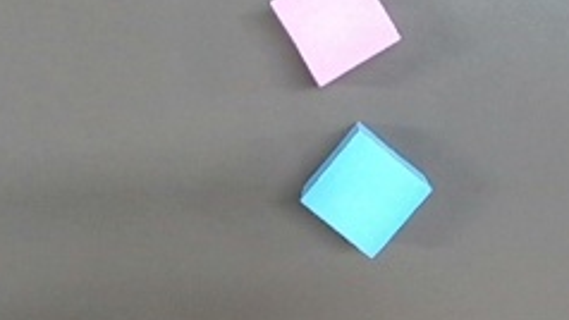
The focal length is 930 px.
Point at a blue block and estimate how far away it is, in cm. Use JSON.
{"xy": [366, 189], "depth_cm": 58.9}
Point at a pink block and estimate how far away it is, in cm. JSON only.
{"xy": [333, 20], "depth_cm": 57.2}
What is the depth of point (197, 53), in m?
0.635
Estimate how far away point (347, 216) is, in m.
0.591
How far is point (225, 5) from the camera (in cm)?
62.9
